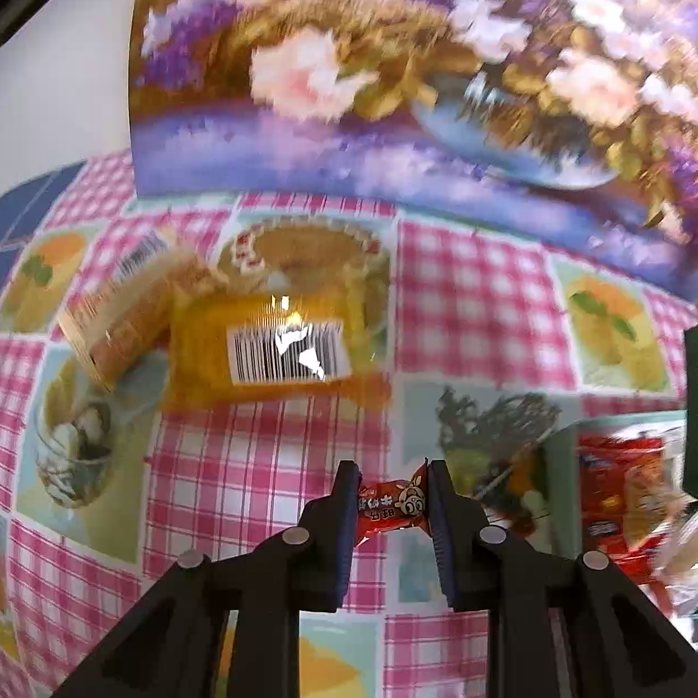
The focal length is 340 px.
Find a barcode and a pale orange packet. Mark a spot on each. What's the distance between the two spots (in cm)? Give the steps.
Barcode: pixel (307, 353), depth ≈ 13.7 cm
Pale orange packet: pixel (114, 325), depth ≈ 13.4 cm
Difference in the image plane ≈ 11.0 cm
Depth difference = 13.7 − 13.4 = 0.3 cm
Total distance = √(difference in the image plane² + depth difference²) = √(11.0² + 0.3²) = 11.0 cm
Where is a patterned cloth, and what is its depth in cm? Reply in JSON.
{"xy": [475, 299], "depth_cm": 21.2}
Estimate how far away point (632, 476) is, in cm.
13.5
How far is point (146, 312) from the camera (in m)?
0.145
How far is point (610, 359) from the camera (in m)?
0.216
